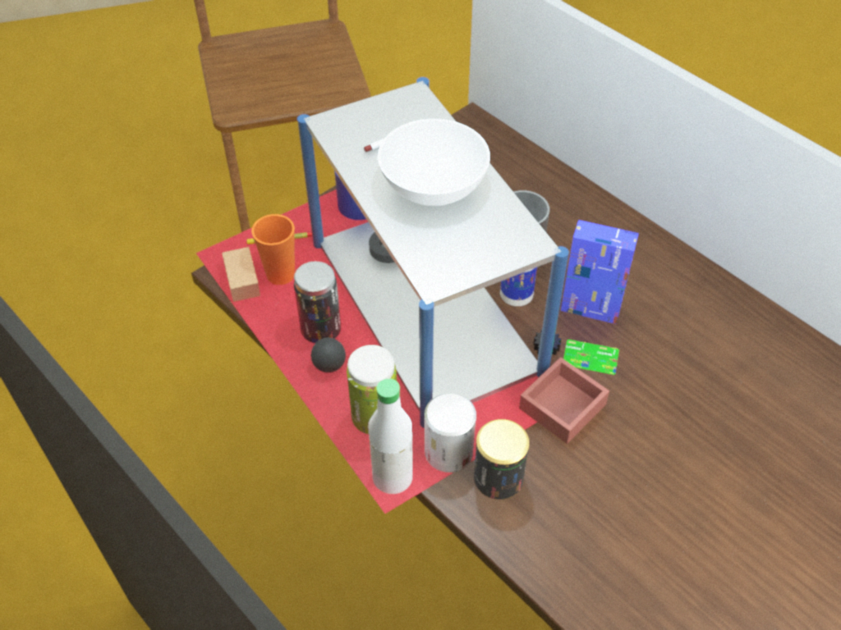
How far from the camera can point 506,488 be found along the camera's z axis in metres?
1.42

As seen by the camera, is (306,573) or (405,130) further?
(306,573)

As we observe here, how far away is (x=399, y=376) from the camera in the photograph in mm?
1580

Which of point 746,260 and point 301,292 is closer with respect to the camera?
point 301,292

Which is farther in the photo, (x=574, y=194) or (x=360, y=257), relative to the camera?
(x=574, y=194)

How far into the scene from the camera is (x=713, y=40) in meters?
3.64

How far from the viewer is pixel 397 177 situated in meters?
1.44

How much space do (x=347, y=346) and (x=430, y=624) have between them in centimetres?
90.4

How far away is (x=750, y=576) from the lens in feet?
4.50

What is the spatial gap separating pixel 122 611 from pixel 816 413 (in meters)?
1.58

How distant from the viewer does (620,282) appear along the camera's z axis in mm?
1578

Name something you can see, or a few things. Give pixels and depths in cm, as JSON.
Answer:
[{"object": "jar", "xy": [317, 301], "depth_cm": 154.0}, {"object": "card", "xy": [591, 357], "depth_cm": 161.2}]

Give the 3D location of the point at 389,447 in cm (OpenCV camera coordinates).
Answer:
(-4.2, 18.3, 135.2)

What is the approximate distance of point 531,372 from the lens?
1.58 metres

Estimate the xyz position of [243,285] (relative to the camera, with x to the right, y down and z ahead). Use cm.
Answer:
(-30.1, -5.1, 166.7)

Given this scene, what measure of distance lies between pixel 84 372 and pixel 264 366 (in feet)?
1.62

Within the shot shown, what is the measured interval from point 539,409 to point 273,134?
2077 millimetres

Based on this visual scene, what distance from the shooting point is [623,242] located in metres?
1.53
